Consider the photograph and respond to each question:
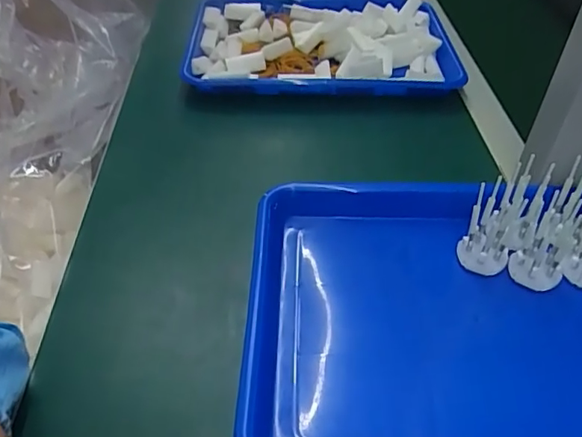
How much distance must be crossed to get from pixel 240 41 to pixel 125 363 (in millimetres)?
454

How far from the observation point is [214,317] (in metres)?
0.408

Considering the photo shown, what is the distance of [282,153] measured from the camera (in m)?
0.556

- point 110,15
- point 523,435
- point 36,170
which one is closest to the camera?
point 523,435

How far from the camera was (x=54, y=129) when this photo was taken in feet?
1.902

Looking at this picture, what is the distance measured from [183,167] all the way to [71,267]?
14.8 centimetres

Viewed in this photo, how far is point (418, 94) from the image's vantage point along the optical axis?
607mm

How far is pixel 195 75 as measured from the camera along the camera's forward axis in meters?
0.603

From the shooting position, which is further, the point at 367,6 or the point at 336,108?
the point at 367,6

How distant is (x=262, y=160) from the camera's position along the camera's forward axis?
546 mm

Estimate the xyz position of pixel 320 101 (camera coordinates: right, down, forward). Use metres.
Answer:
(0.034, -0.134, 0.602)

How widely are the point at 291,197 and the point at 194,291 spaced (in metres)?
0.113

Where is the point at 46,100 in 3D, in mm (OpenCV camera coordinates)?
(-277, -134, 602)

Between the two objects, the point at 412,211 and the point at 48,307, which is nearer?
the point at 412,211

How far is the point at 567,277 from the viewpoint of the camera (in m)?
0.401

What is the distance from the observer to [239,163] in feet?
1.766

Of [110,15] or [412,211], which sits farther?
[110,15]

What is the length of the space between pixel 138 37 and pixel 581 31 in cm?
53.0

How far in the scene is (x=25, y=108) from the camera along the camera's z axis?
613mm

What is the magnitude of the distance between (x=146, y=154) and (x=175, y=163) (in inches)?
1.32

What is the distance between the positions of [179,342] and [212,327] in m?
0.027

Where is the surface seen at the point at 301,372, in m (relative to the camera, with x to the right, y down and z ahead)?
(0.007, 0.101, 0.346)

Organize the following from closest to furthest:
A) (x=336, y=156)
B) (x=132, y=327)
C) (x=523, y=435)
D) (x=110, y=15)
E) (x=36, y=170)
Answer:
(x=523, y=435) < (x=132, y=327) < (x=36, y=170) < (x=336, y=156) < (x=110, y=15)
